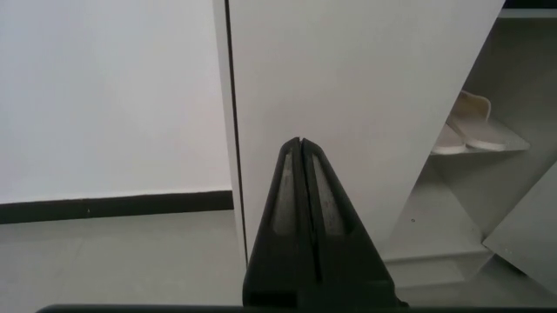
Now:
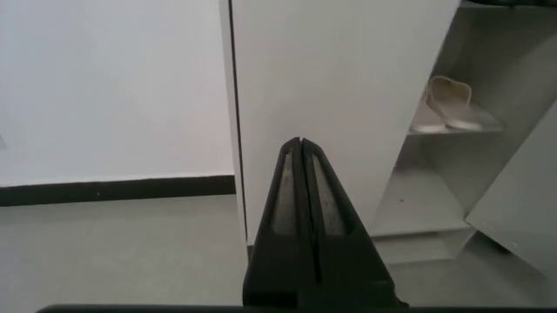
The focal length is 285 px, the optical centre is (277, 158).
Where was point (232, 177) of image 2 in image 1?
[230, 192]
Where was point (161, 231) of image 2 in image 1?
[154, 252]
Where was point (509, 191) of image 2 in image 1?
[535, 217]
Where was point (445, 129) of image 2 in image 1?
[464, 150]
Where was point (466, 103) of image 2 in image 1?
[485, 119]
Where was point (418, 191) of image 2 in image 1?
[430, 211]
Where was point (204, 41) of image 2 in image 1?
[200, 51]
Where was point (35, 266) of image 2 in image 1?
[17, 291]
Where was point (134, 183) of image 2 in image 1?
[126, 199]
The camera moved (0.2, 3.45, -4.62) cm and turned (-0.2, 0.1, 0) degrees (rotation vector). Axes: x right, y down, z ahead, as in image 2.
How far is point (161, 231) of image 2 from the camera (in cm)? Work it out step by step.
Match in image 1: (154, 252)
Lens distortion: small
Corrected for the turn = (154, 252) rotated by (0.2, -0.1, 0) degrees = (154, 251)
Disparity in y = 251 - 231 = 20 px
Pixels from centre = 251 - 158 = 93 px
Depth = (focal length * move down - pixels from centre * move ahead) / disparity = (285 * 3.45 - 93 * (-4.62)) / 20 = (983.25 - (-429.66)) / 20 = 1412.91 / 20 = 70.6 cm
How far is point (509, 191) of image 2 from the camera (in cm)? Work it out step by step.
Match in image 1: (535, 217)
Lens distortion: small
Corrected for the turn = (535, 217) rotated by (0.2, -0.1, 0) degrees = (534, 216)
Disparity in x = 534 - 509 = 25 px
Pixels from centre = 534 - 277 = 257 px
Depth = (focal length * move right - pixels from centre * move ahead) / disparity = (285 * 0.2 - 257 * (-4.62)) / 25 = (57 - (-1187.34)) / 25 = 1244.34 / 25 = 49.8 cm
